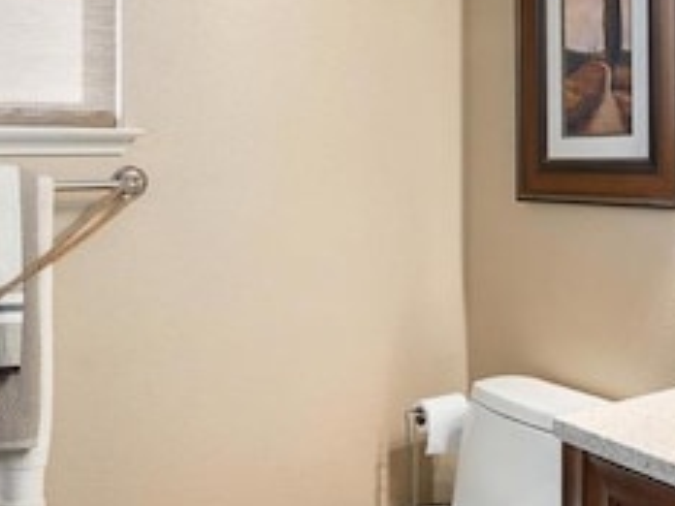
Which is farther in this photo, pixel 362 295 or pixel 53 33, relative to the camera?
pixel 362 295

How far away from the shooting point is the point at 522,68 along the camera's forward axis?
2.07 m

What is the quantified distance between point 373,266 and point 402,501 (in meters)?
0.62

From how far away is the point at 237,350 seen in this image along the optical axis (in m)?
2.13

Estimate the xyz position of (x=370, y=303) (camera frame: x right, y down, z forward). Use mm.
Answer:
(94, 120, 2268)

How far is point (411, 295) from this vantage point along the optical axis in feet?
7.61

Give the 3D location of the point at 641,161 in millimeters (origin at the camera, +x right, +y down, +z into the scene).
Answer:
(624, -187, 1754)

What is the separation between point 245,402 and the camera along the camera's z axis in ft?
7.06

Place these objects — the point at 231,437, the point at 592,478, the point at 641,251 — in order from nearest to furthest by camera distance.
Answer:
the point at 592,478
the point at 641,251
the point at 231,437

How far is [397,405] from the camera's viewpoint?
234 cm

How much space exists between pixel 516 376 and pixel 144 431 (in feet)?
2.77

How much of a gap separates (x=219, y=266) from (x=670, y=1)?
1132 mm

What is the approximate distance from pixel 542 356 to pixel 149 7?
1187 millimetres

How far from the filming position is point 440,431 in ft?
7.12

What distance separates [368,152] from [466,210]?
1.09ft

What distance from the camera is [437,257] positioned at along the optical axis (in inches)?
92.5

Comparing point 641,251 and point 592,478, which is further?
point 641,251

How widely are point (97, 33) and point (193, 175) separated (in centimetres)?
36

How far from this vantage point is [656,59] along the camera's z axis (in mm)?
1682

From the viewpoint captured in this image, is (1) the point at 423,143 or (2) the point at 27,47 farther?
(1) the point at 423,143

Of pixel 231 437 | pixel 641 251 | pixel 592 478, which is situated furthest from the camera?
pixel 231 437

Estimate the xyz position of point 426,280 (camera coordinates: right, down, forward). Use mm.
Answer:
(239, 67, 2338)

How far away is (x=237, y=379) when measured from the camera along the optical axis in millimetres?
2136
